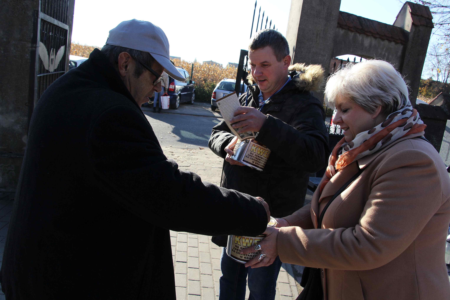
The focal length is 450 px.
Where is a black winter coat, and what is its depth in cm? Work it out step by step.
Pixel: (284, 143)
Opposite edges: (223, 246), (313, 68)
Size in the image = sqrt((313 - 223)^2 + (246 - 68)^2) = 199 px
Real size ≈ 75.2 cm
Distance from the camera = focal length * real size / size in the image = 450 * 75.2 / 199 = 170.1 cm
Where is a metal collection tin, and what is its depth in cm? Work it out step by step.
Pixel: (245, 243)
Opposite edges: (228, 256), (277, 222)
Size in the image = sqrt((277 - 228)^2 + (256 - 222)^2) = 60 px
Real size ≈ 17.6 cm
Distance from the camera = focal length * real size / size in the image = 450 * 17.6 / 60 = 132.0 cm
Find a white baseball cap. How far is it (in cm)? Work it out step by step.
Pixel: (144, 42)
Opposite edges: (117, 25), (185, 78)
Size in the image = sqrt((185 - 117)^2 + (78 - 25)^2) = 86 px
Real size ≈ 24.4 cm
Distance from the camera = focal length * real size / size in the image = 450 * 24.4 / 86 = 127.7 cm
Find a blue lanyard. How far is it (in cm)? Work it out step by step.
Pixel: (276, 92)
Opposite edges: (258, 109), (290, 78)
Size in the image = sqrt((290 - 258)^2 + (109 - 78)^2) = 45 px
Real size ≈ 18.2 cm
Distance from the camera = focal length * real size / size in the image = 450 * 18.2 / 45 = 182.0 cm
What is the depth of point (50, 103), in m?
1.147
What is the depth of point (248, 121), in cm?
150.9
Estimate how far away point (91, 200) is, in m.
1.099
